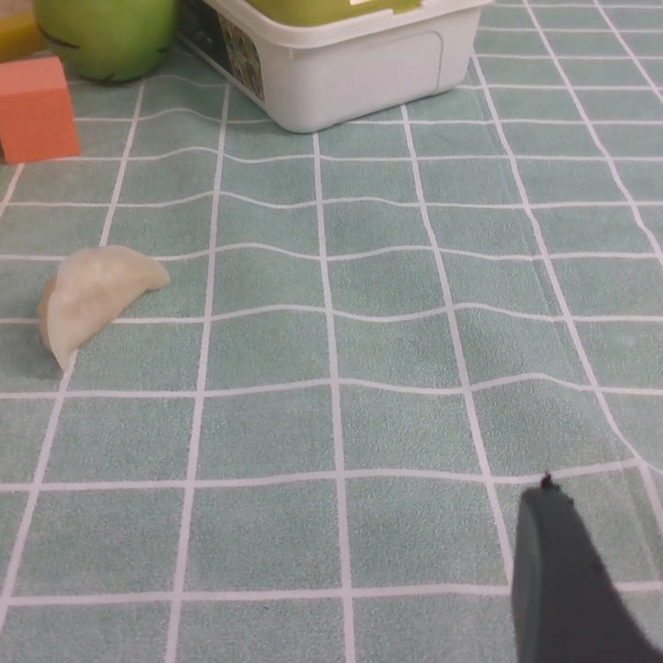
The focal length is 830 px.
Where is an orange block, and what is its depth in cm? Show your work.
Pixel: (26, 84)
Edge pixels: (22, 61), (42, 159)
Apparent span = sqrt((42 - 22)^2 + (159 - 61)^2) = 100 px
Physical span: about 4.7 cm
Depth = focal length * physical span / apparent span = 830 * 4.7 / 100 = 39.0 cm
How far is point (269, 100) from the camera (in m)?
0.425
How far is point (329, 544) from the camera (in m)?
0.247
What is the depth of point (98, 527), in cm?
25.2
